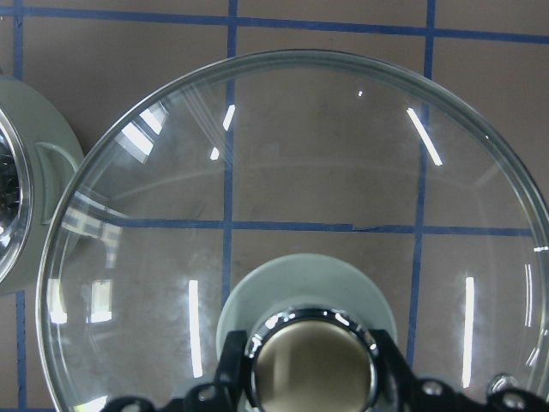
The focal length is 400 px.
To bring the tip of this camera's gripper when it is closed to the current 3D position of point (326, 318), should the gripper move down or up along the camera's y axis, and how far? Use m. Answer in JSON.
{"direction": "up", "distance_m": 0.022}

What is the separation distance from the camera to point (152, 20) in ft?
1.488

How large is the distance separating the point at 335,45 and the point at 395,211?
0.693ft

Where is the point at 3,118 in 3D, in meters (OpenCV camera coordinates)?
(-0.226, -0.069, 0.323)

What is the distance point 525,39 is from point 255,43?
33.0cm

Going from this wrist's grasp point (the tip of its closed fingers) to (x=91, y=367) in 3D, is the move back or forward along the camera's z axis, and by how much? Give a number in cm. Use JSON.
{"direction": "forward", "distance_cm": 3.9}

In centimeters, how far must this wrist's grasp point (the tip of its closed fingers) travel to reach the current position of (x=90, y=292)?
12.0

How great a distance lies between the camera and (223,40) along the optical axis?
460 millimetres

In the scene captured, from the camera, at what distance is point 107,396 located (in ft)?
0.675

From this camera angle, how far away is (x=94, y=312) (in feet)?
0.679

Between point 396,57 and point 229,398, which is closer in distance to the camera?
point 229,398

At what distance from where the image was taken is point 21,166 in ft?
1.071

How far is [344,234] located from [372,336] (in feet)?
1.126

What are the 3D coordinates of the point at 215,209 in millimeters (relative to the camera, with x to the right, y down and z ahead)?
(-74, 6, 460)

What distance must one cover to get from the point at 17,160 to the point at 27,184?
2.2cm

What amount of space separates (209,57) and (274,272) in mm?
376

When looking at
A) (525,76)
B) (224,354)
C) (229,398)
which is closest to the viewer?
(229,398)

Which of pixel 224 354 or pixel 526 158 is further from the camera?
pixel 526 158

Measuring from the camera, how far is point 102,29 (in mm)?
451

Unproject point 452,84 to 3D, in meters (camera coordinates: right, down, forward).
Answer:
(0.210, -0.144, 0.480)

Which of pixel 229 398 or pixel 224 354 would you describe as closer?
pixel 229 398

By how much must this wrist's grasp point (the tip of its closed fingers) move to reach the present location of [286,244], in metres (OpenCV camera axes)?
(-0.003, -0.011, 0.320)

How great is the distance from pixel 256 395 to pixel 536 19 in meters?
0.557

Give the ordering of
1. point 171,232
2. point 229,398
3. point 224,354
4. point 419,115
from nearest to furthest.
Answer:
point 229,398, point 224,354, point 419,115, point 171,232

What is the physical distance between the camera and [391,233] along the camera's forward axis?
48.8 cm

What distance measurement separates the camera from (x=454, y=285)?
49.3cm

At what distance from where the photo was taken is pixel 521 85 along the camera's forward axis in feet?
1.593
